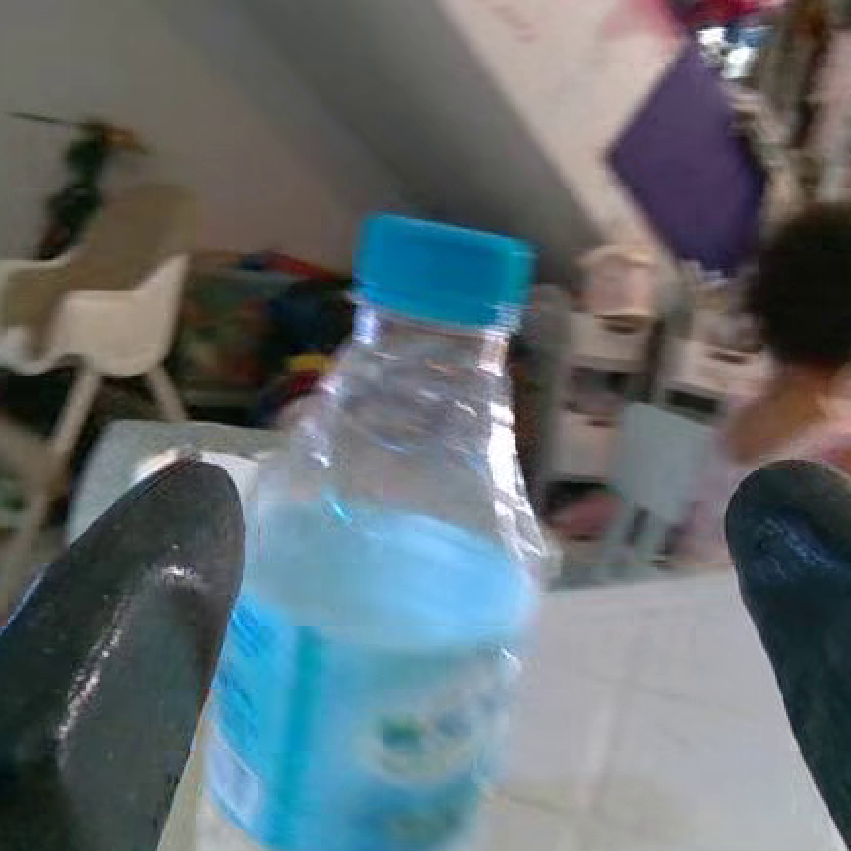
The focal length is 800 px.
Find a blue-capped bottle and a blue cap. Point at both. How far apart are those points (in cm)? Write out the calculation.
Blue-capped bottle: pixel (370, 664), depth ≈ 13.7 cm
Blue cap: pixel (435, 272), depth ≈ 14.6 cm
Gap in the image plane ≈ 7.0 cm
Depth gap = 14.6 − 13.7 = 0.9 cm
Distance = √(gap in the image plane² + depth gap²) = √(7.0² + 0.9²) = 7.1 cm
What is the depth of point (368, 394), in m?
0.149
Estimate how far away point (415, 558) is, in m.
0.141
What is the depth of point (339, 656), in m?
0.137
